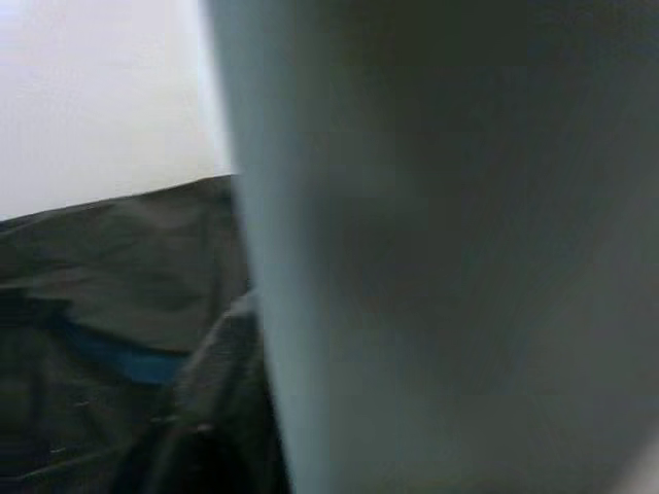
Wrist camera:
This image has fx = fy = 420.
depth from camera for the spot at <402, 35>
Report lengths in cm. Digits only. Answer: 10.4
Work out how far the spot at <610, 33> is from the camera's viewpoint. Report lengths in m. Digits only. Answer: 0.095
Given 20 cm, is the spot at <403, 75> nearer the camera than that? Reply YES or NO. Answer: YES
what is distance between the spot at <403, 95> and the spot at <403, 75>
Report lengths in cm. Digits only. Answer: 0.5
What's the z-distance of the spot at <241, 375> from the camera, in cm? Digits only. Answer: 6.3
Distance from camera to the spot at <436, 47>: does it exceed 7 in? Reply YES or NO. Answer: NO
